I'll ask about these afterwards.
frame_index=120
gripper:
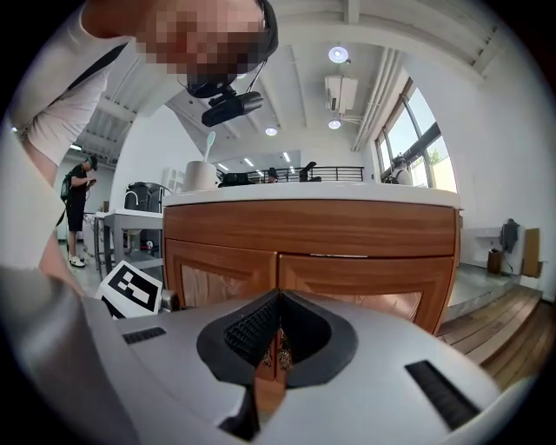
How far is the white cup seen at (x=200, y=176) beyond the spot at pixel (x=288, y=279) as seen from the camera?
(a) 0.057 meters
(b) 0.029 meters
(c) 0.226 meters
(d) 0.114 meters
d
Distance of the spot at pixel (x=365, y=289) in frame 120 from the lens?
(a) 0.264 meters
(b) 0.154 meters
b
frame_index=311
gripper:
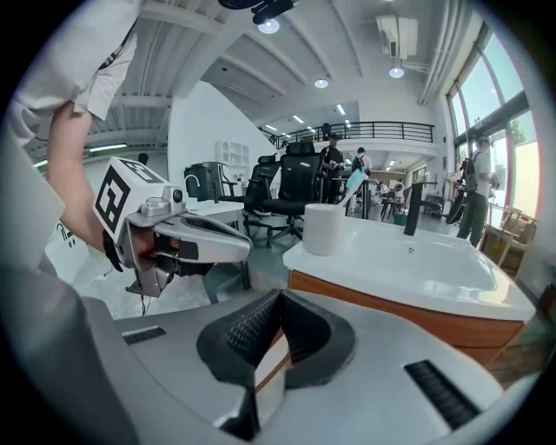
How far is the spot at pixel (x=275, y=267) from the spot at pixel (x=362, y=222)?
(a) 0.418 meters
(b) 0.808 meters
b
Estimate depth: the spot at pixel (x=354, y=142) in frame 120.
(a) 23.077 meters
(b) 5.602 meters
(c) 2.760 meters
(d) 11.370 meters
b
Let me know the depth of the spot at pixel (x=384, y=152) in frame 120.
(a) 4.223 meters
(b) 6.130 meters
a
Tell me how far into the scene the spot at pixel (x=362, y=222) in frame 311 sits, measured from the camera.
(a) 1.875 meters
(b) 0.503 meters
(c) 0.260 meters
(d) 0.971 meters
b
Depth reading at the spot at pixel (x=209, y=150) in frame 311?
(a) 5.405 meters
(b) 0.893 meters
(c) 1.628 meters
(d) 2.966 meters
d
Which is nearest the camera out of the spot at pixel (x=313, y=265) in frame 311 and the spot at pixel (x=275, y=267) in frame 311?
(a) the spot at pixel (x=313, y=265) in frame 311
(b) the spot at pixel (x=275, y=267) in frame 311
a
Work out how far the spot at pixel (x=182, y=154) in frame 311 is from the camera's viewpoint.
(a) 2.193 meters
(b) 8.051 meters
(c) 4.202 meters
a
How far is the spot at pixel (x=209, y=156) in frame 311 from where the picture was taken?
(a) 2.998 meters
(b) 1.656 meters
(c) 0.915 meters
a
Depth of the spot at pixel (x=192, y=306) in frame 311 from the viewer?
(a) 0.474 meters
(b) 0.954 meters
b
